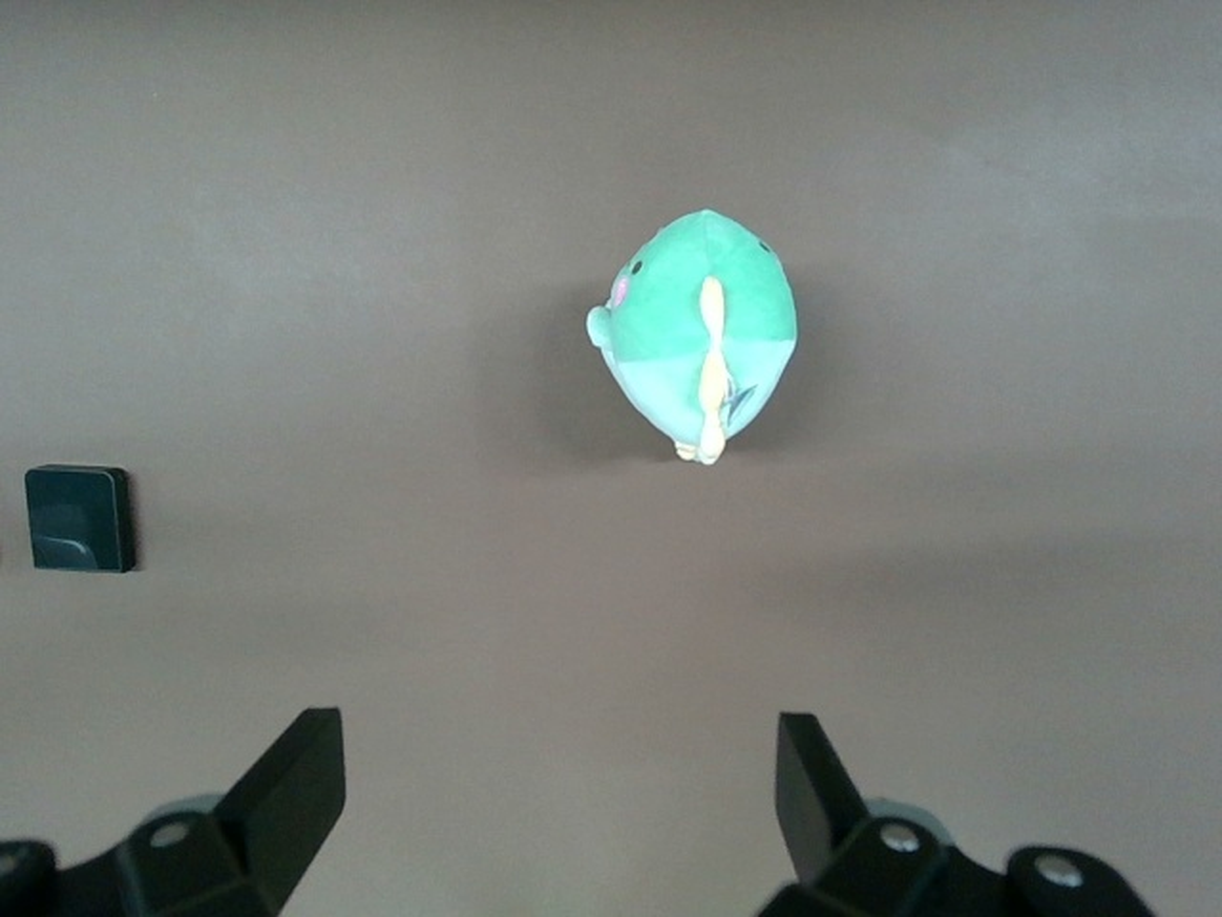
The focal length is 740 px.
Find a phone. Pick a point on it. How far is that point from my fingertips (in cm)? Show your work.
Where the fingertips would meet: pixel (567, 730), depth ≈ 16.4 cm
Phone: pixel (77, 518), depth ≈ 58.3 cm
Forward = object depth - fingertip depth = 58.3 - 16.4 = 41.9 cm
Right of the fingertips ≈ -41.8 cm
Down from the fingertips ≈ -1.4 cm
Distance = √(forward² + right² + down²) = √(41.9² + (-41.8)² + (-1.4)²) = 59.2 cm
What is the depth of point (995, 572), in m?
0.58
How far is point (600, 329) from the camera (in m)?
0.45
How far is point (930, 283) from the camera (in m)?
0.54
